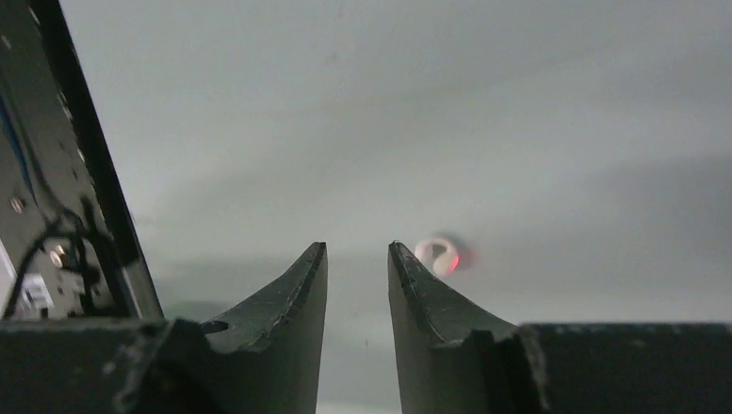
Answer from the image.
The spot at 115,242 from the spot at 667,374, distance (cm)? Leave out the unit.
37.8
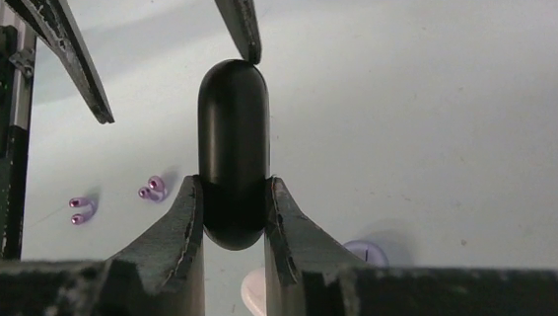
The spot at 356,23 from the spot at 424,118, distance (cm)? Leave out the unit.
13.0
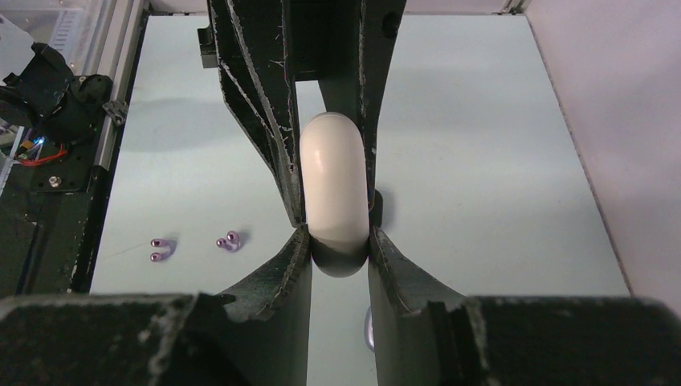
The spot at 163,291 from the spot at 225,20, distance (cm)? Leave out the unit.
39.7
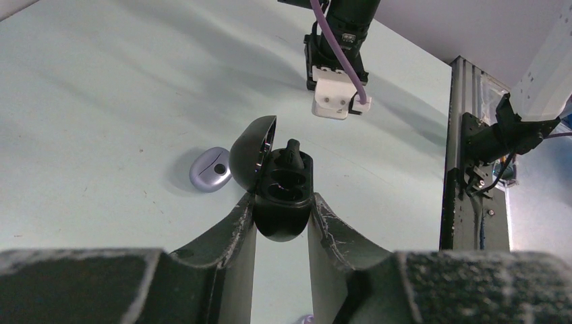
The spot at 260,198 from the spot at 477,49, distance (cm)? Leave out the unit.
84.7
